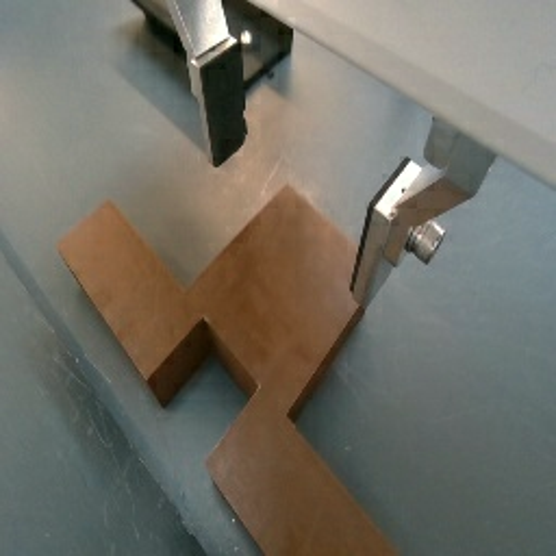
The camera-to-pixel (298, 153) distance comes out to twenty-three centimetres.
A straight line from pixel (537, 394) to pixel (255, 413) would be fifteen centimetres long.
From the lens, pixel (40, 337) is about sixteen centimetres away.
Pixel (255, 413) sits thirteen centimetres from the camera.
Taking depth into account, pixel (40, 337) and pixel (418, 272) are twenty centimetres apart.
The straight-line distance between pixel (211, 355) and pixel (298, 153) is twelve centimetres.
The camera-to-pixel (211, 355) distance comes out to seventeen centimetres.
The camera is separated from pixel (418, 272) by twenty centimetres.
